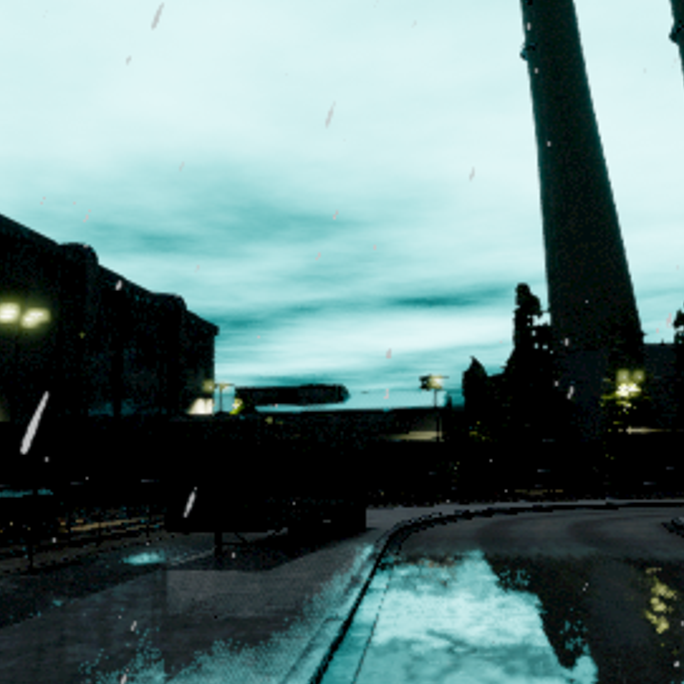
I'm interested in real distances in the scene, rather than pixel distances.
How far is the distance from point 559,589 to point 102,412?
41.7 meters

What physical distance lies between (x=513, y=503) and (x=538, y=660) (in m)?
47.5

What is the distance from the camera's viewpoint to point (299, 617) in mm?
14780

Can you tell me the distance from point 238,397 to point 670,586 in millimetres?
58776

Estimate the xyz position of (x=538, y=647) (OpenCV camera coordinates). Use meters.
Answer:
(2.89, 4.51, 13.95)

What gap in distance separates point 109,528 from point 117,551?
22.1ft

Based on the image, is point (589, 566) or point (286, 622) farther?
point (589, 566)

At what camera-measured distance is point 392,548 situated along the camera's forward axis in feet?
95.8

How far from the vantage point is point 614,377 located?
75.8 meters

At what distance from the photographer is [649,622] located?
16.2 m

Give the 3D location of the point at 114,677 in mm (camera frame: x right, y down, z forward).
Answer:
(-2837, 3953, 10491)

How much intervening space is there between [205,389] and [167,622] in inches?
2537

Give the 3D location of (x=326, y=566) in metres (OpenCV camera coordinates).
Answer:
(-0.57, 5.51, 22.20)

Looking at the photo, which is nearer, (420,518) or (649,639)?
(649,639)

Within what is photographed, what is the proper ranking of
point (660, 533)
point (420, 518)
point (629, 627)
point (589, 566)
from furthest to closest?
point (420, 518) → point (660, 533) → point (589, 566) → point (629, 627)

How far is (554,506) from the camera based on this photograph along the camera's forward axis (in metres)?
55.3

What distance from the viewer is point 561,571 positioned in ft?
77.5

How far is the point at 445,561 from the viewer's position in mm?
26065

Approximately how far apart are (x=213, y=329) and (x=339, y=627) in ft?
215

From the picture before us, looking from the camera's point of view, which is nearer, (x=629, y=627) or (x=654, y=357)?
(x=629, y=627)

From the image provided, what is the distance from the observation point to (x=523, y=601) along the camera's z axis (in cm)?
1844

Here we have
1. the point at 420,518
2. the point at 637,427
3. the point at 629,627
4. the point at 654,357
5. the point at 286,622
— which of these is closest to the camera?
the point at 286,622

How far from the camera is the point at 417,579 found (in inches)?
866
